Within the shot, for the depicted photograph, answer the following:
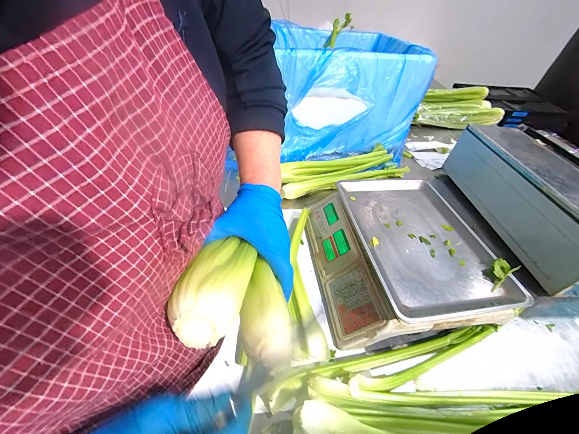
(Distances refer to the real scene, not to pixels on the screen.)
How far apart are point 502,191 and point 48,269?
0.860m

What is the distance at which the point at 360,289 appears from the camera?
0.458 m

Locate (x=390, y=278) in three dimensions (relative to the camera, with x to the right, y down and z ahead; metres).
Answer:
(0.171, 0.104, 0.434)

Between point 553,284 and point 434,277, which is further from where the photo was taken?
point 553,284

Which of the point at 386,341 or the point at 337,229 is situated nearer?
the point at 386,341

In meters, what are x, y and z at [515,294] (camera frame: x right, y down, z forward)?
(0.374, 0.128, 0.422)

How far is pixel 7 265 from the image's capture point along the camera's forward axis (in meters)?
0.107

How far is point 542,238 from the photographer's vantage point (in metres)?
0.551

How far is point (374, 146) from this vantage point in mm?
893

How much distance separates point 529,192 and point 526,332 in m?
0.310

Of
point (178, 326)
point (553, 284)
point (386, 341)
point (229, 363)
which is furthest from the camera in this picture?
point (553, 284)

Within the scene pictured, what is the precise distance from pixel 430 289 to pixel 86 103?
48.7 cm

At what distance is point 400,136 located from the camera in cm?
91.1

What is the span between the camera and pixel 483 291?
431 millimetres

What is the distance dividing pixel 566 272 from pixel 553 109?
5.475ft

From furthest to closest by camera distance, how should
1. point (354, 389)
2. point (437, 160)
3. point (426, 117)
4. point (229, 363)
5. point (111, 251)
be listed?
point (426, 117) → point (437, 160) → point (229, 363) → point (354, 389) → point (111, 251)

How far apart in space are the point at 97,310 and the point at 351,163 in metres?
0.786

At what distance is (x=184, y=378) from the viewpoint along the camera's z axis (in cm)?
25.4

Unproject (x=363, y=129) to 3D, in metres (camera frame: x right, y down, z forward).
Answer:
(0.245, -0.289, 0.845)

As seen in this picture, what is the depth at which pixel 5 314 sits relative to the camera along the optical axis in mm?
105

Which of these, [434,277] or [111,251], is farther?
[434,277]

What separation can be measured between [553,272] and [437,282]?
1.138 feet

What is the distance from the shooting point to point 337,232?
21.89 inches
